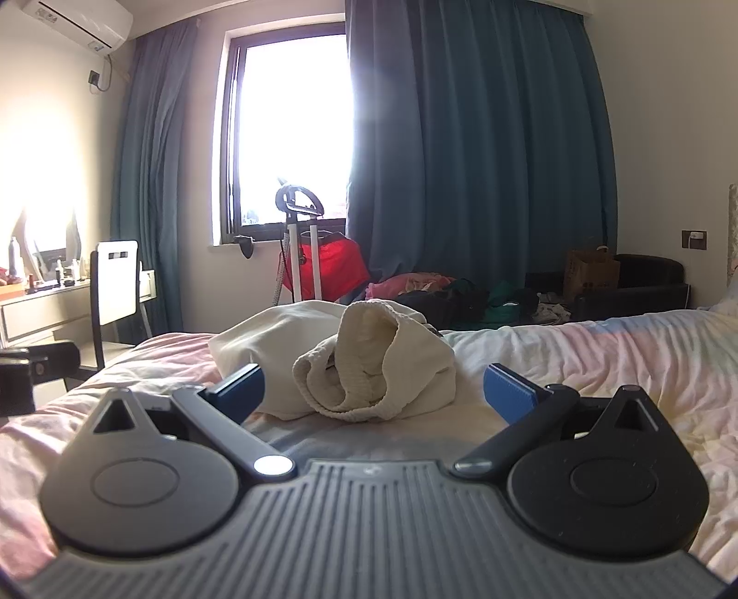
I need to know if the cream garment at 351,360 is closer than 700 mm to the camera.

Yes

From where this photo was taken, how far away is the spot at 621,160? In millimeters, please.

Close to 1511 mm.

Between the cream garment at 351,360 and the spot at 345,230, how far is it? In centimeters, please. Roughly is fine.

Roughly 141 cm in a straight line.

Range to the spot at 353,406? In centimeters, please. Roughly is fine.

The spot at 353,406 sits about 44 cm away.

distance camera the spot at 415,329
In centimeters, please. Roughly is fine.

Around 48 cm.

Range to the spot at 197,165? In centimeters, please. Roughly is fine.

The spot at 197,165 sits about 190 cm away.

